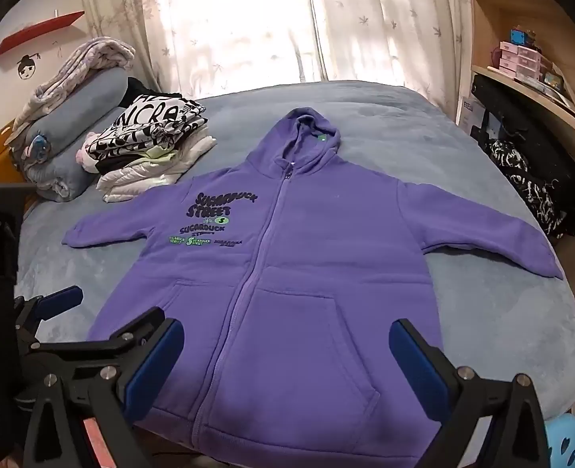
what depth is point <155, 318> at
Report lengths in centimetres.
13.8 cm
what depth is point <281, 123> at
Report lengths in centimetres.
66.7 cm
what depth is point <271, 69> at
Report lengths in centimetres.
118.8 cm
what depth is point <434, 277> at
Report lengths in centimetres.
30.1 cm
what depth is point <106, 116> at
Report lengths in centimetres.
82.0 cm
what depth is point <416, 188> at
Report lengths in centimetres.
44.7 cm
